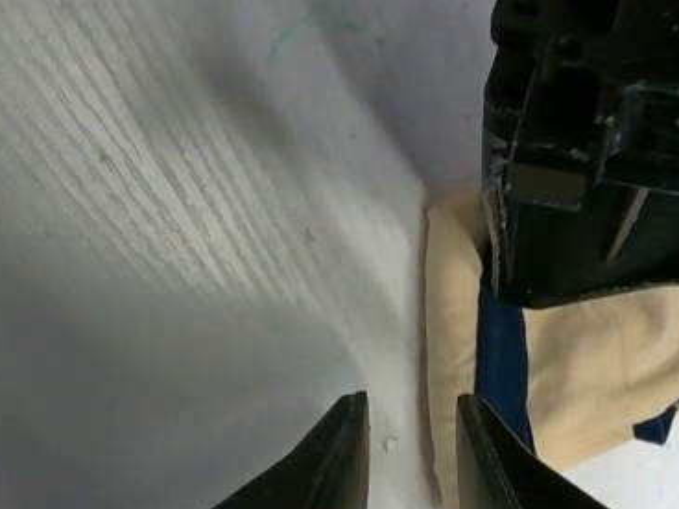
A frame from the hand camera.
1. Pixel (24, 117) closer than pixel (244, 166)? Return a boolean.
True
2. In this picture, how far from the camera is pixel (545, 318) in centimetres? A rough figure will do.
17
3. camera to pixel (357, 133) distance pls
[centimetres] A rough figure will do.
16
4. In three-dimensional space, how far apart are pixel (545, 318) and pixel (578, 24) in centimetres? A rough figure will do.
10
